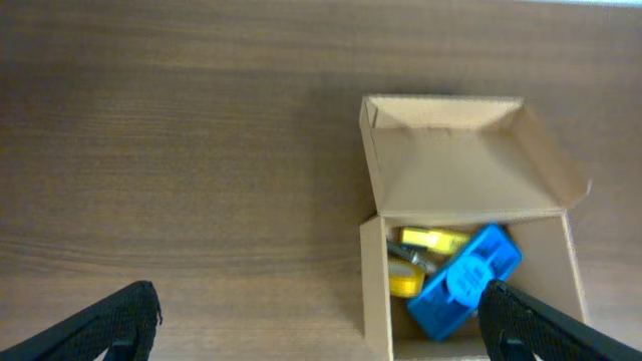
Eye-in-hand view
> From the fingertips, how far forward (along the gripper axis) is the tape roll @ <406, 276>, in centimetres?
Approximately 20.4 cm.
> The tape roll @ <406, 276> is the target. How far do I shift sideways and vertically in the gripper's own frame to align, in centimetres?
9.3 cm right, 17.8 cm down.
